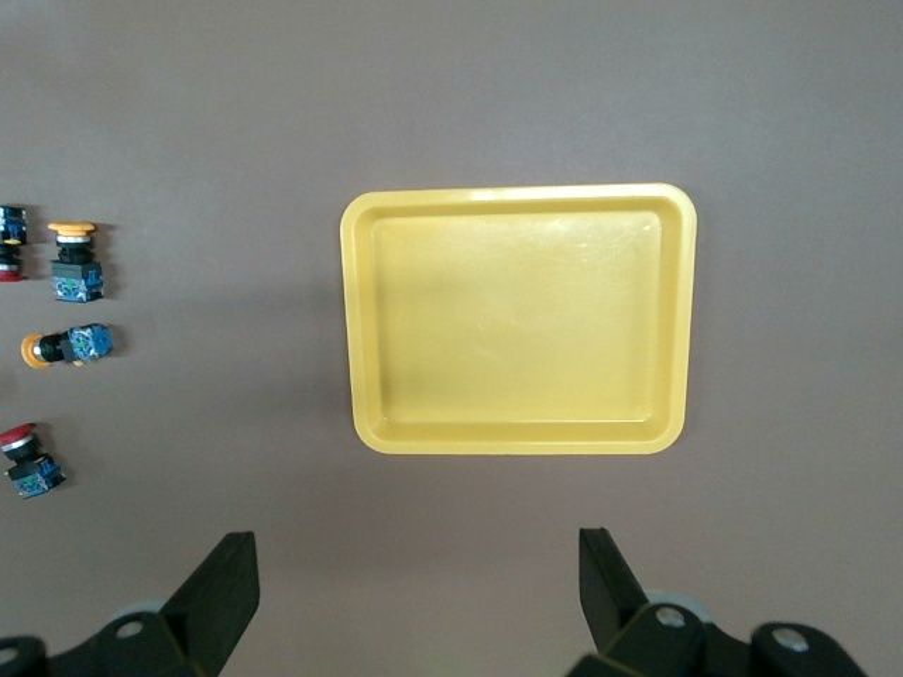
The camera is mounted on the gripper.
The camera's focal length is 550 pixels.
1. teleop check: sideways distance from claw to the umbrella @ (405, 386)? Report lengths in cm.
can't see any umbrella
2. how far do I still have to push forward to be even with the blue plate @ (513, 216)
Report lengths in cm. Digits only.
no blue plate in this image
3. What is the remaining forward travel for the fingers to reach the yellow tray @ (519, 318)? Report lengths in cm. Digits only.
39.6
